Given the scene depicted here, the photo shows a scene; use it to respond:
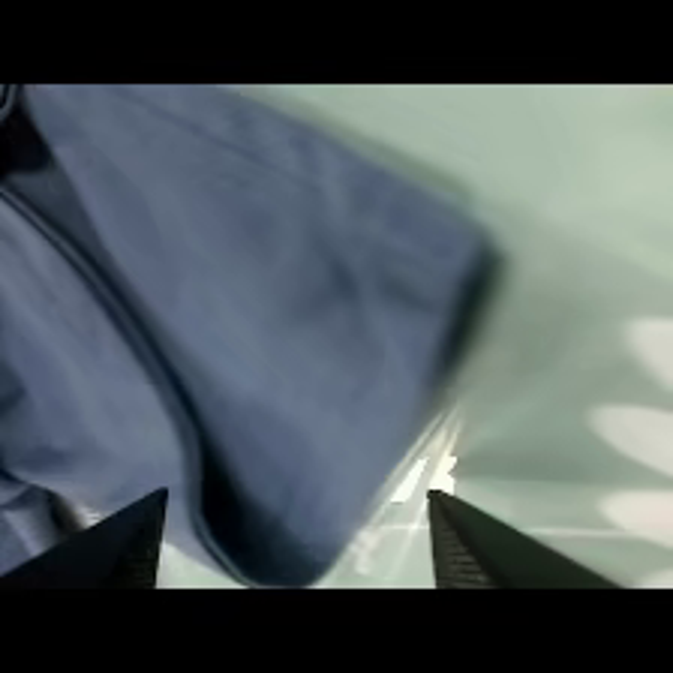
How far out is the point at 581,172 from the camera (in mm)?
131

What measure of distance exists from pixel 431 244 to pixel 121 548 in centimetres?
9.8

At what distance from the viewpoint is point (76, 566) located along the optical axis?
0.459 feet

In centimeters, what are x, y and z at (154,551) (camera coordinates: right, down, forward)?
(-3.6, 4.7, 18.2)

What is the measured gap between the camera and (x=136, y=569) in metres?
0.166

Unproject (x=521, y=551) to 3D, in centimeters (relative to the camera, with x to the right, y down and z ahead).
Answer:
(5.0, 3.8, 14.9)

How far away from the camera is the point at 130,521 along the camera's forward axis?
16.7 centimetres

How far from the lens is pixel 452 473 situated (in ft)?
0.624

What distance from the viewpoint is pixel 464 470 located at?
0.187 metres

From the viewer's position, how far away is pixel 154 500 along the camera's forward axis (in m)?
0.184

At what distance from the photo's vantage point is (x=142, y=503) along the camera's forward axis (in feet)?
0.593

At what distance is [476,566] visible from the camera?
160 millimetres

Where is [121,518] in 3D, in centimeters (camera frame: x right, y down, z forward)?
(-4.2, 3.5, 16.9)
